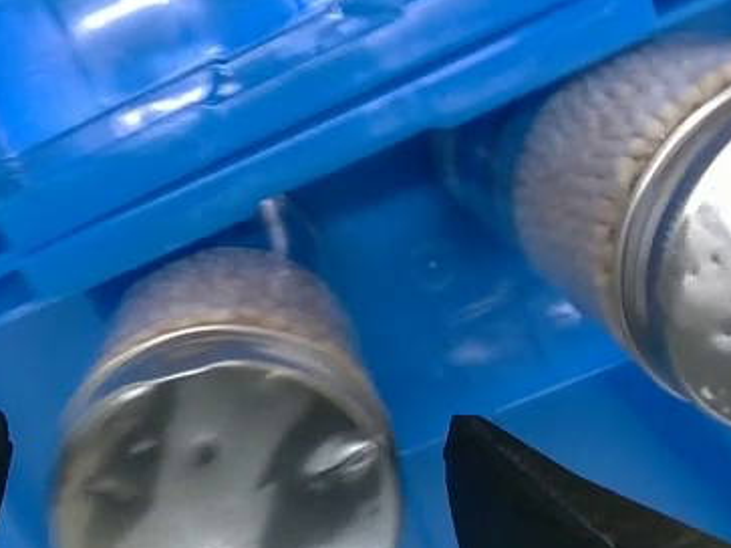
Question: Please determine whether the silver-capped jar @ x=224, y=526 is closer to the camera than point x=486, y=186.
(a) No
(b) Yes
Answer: (b)

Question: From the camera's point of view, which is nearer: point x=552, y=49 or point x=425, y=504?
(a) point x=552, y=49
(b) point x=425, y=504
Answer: (a)

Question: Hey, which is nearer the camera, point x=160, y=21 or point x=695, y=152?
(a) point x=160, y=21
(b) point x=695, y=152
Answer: (b)

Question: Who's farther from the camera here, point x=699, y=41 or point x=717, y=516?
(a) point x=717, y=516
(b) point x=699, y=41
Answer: (a)

